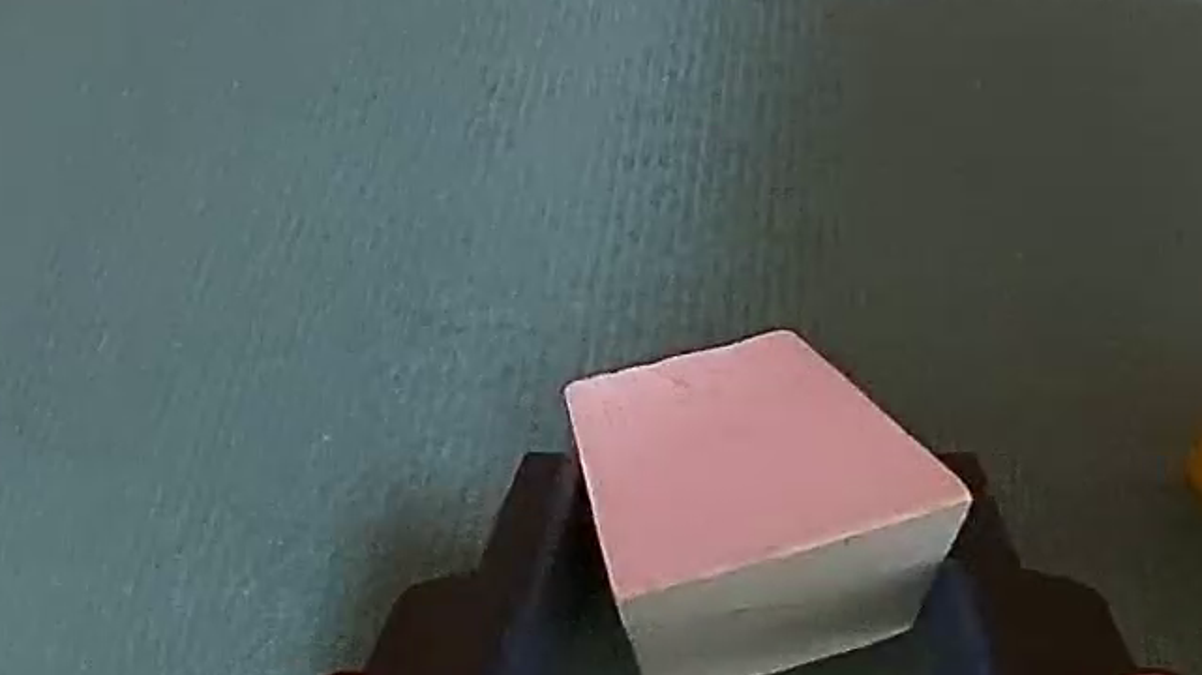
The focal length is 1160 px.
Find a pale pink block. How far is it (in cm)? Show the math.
Position in the image: (767, 520)
Edge pixels: (600, 546), (934, 458)
Apparent size = sqrt((934 - 600)**2 + (546 - 458)**2) = 345 px
True size ~ 3.2 cm
Depth = focal length * true size / apparent size = 1160 * 3.2 / 345 = 10.8 cm
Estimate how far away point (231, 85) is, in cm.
17.1
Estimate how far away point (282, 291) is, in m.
0.148
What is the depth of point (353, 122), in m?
0.167
